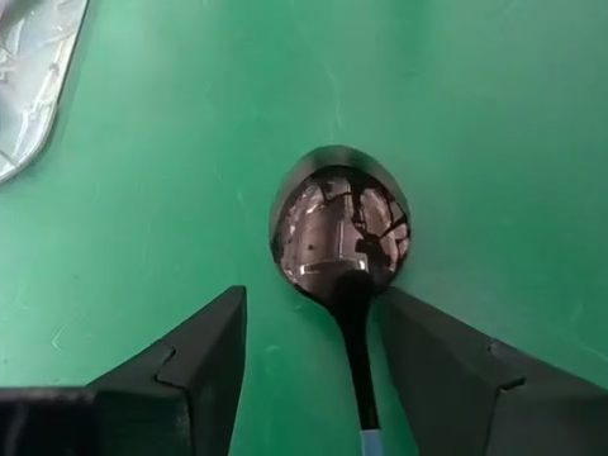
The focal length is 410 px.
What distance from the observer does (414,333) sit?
0.085m

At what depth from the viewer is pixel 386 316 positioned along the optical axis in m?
0.100

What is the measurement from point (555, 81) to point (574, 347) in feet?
0.294

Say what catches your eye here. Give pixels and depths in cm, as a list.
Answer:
- spoon (340,234): 10.2 cm

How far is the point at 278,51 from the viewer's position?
0.172 meters

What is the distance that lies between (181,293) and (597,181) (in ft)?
0.425

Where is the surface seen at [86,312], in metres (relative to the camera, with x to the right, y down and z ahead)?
(-0.072, 0.028, 0.131)

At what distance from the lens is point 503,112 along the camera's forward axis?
0.141 meters

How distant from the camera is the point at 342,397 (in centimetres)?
10.8

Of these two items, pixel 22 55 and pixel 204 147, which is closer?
pixel 204 147

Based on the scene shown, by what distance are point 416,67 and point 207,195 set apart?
91 millimetres

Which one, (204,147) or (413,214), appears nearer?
(413,214)

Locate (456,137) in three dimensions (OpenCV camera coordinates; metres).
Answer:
(0.050, -0.030, 0.140)

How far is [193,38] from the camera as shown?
186 millimetres

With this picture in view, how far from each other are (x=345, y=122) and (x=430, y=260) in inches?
2.34

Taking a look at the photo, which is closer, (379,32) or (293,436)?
(293,436)

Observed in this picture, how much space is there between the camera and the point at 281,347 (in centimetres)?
11.7

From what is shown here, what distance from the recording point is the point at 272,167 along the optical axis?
0.478 feet
